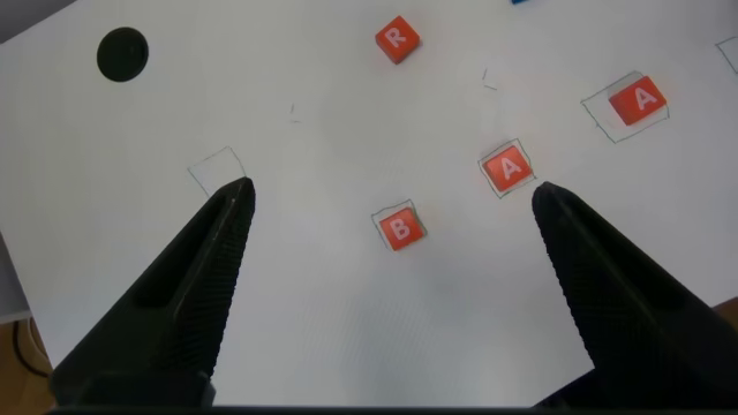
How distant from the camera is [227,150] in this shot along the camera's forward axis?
368mm

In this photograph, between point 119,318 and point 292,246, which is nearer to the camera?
point 119,318

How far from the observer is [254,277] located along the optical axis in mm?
357

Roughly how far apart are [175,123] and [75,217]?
0.473ft

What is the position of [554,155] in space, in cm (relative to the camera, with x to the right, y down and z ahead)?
(17.3, -4.6, 33.3)

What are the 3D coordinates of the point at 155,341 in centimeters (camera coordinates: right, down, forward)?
(-3.9, 2.6, 7.0)

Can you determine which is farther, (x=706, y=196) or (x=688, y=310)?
(x=706, y=196)

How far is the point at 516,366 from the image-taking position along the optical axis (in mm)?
324

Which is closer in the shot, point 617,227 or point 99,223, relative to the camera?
point 617,227

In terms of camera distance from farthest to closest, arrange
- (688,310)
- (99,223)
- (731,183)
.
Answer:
(99,223)
(731,183)
(688,310)

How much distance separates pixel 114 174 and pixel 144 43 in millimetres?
140

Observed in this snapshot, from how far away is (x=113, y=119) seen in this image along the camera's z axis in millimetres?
384

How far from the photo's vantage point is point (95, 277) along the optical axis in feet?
1.232

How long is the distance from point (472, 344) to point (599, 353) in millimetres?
264

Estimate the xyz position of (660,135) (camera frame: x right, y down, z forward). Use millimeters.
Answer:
(262, -62, 324)

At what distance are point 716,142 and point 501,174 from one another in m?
0.186

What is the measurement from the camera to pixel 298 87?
36.4 cm

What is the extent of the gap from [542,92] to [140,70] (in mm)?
399

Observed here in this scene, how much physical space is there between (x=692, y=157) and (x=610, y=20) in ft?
0.464

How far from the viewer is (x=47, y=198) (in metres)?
0.387

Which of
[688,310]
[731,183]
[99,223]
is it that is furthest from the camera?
[99,223]

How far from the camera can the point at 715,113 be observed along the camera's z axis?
12.62 inches

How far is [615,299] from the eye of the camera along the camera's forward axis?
7.9cm
